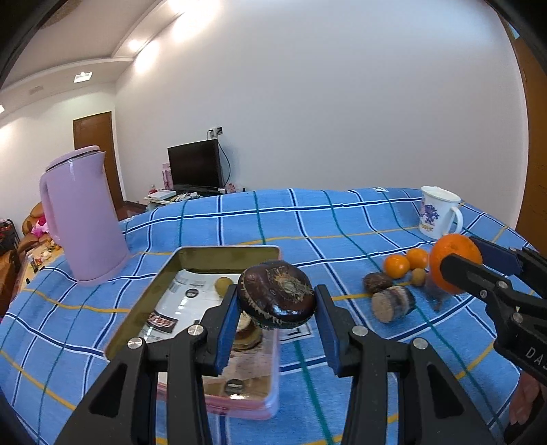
Q1. I need the depth offset of the point at (276, 199) relative to the point at (316, 410), please.
(a) 8.5 inches (b) 18.0 inches (c) 12.4 inches
A1. (c)

Q2. I need the depth offset of the point at (241, 85) relative to the point at (425, 333), please.
(a) 49.2 inches (b) 25.9 inches (c) 93.3 inches
A2. (a)

Q3. I need the depth offset of the point at (183, 82) relative to the point at (398, 245), please.
(a) 131.7 inches (b) 208.7 inches (c) 52.4 inches (d) 83.1 inches
A3. (c)

